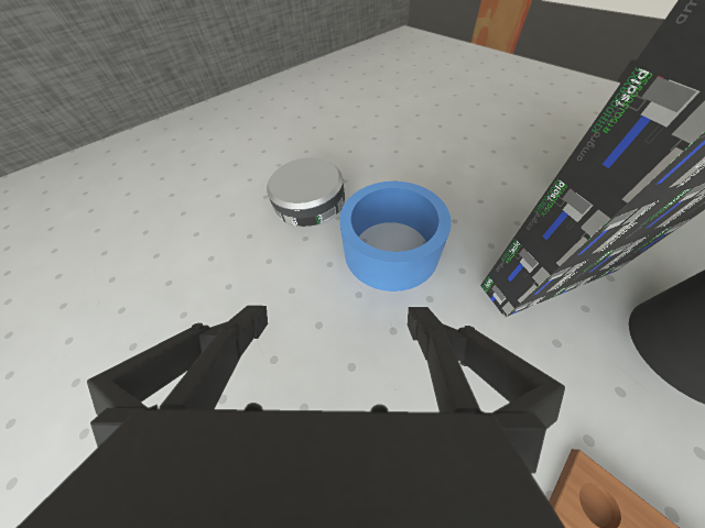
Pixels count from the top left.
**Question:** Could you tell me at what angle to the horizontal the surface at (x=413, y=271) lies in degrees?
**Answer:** 90

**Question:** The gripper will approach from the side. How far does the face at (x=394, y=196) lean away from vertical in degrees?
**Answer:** 0

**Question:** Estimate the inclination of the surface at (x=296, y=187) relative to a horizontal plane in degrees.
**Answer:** 0

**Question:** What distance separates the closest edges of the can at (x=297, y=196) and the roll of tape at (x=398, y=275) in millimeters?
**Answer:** 28

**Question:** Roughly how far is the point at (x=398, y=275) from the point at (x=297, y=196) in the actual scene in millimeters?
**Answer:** 135

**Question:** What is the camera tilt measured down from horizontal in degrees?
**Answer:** 56

